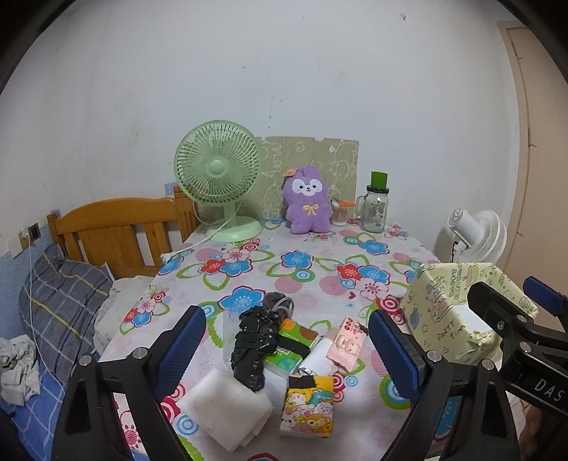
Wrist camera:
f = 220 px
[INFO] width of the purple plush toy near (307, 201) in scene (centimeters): 13.7
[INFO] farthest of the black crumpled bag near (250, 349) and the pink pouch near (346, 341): pink pouch
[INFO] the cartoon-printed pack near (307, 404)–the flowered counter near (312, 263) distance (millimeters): 332
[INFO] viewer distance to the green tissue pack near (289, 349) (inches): 9.8
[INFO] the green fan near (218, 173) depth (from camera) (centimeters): 46.8
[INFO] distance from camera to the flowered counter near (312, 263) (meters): 0.488
